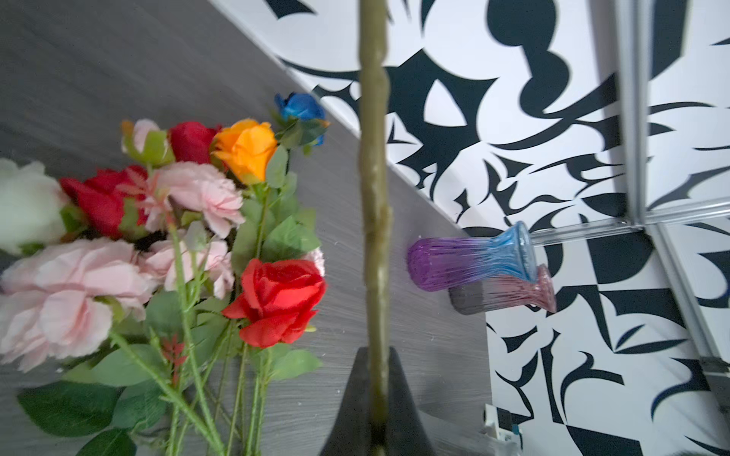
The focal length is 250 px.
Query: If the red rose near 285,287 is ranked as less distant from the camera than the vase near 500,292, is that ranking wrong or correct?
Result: Correct.
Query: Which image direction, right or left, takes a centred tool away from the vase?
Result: Left.
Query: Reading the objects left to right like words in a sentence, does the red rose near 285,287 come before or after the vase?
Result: Before.
